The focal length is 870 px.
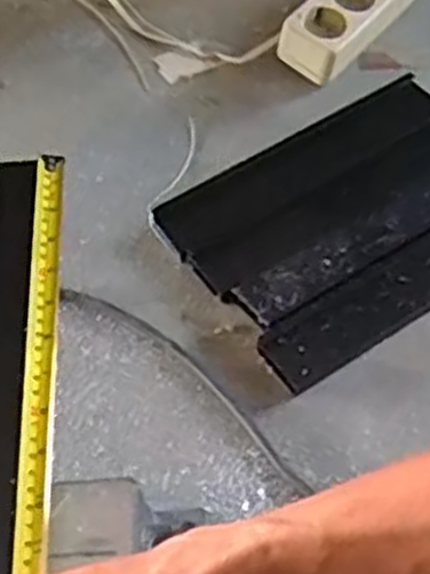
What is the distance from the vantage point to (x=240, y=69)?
782 mm

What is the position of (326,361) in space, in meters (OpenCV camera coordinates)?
(0.077, 0.052, 0.599)

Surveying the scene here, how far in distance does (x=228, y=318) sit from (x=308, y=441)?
0.359ft

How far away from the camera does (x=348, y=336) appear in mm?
609

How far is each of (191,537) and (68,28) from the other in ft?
1.92

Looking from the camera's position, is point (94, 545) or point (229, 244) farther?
point (229, 244)

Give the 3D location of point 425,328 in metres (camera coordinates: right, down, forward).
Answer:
(0.148, 0.029, 0.615)

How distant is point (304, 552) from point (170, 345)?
0.28 metres

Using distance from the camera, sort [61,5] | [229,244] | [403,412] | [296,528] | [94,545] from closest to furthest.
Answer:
[296,528], [94,545], [403,412], [229,244], [61,5]

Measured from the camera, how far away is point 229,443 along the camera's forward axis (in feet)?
1.88

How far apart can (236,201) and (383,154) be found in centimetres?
12.9

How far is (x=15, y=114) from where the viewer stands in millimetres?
760

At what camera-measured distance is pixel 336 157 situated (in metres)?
0.70

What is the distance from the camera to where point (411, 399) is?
587mm

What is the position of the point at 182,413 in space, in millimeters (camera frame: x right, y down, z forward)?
(-22, 86, 587)

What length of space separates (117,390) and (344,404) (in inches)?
6.16

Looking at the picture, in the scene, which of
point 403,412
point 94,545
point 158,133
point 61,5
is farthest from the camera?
point 61,5

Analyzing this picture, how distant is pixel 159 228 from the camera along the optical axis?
674 millimetres

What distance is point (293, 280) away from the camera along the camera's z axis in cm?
62.9

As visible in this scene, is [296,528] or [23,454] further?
[23,454]

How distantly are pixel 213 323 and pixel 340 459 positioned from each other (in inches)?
5.31

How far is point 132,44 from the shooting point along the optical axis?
0.81 meters

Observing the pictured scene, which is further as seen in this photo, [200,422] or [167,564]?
[200,422]
